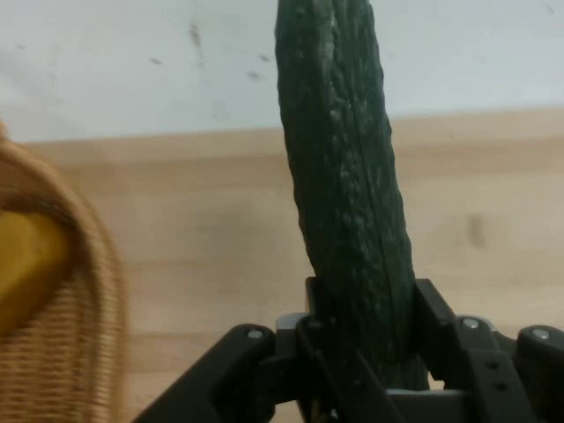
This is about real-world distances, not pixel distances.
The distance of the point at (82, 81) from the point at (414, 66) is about 25.0 cm.
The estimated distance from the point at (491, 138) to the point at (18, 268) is 28.9 cm.
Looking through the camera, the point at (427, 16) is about 38.7 cm away.
